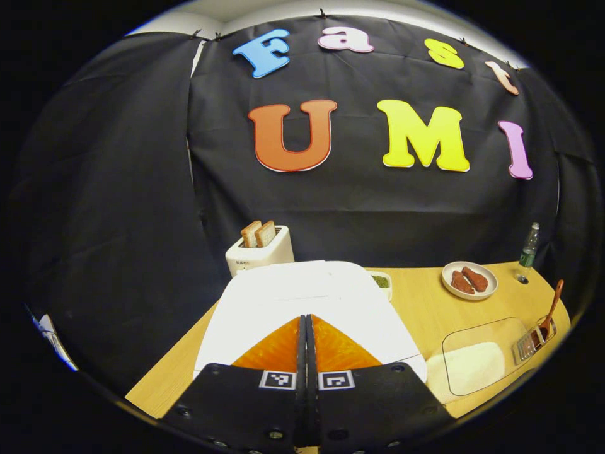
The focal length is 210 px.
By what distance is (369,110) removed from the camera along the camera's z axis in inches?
22.14

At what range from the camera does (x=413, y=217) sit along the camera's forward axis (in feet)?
2.09

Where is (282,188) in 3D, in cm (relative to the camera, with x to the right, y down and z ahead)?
(-6.9, -15.0, 68.1)

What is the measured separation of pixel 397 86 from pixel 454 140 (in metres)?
0.31

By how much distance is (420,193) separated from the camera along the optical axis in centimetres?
61.2

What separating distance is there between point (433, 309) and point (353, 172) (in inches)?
20.96

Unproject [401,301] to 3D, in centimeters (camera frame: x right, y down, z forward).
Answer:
(25.5, 21.8, 44.1)

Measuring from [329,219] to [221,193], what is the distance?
0.42 metres

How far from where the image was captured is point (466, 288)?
39.6 cm

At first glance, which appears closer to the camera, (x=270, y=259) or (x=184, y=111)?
(x=270, y=259)

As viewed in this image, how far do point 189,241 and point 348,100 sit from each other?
83.3cm

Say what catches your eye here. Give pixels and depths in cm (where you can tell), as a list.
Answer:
- toaster (260, 253): 42.9 cm
- small dish (380, 282)
- holder (531, 340)
- white rice cooker (301, 293)
- wooden table (414, 309): 40.0 cm
- green bottle (528, 247)

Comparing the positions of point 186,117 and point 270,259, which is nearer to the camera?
point 270,259

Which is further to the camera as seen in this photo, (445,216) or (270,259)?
(445,216)

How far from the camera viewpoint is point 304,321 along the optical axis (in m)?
0.13

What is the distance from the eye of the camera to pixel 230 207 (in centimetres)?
72.5

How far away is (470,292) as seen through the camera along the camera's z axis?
373 millimetres

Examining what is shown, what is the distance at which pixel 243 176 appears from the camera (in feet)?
2.24
